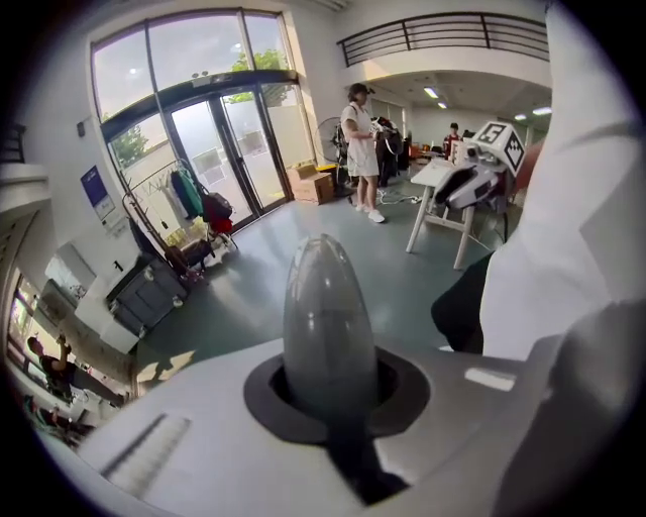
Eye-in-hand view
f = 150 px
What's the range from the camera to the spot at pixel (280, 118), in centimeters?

223.7

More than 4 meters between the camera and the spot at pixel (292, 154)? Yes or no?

no

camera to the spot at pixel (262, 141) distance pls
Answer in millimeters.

2252

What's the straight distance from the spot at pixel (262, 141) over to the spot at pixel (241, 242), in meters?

1.866

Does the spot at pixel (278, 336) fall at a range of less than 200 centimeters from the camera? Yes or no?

yes

